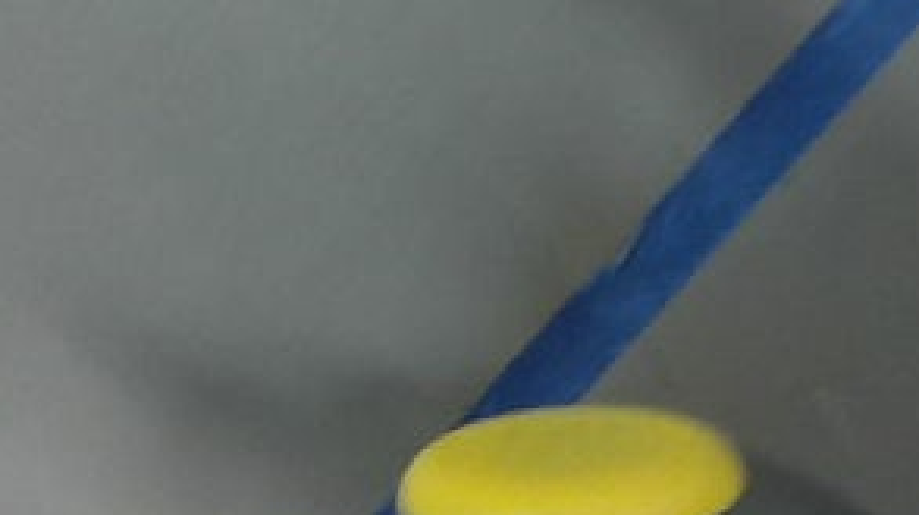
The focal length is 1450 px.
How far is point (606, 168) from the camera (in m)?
0.197
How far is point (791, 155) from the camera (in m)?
0.196
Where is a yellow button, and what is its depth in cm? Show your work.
Location: (569, 497)
Edge pixels: (399, 499), (738, 499)
Span in pixels = 738 - 399 = 339 px
Actual span ~ 3.8 cm
Distance = focal length * actual span / span in pixels = 1450 * 3.8 / 339 = 16.3 cm
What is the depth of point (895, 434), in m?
0.192
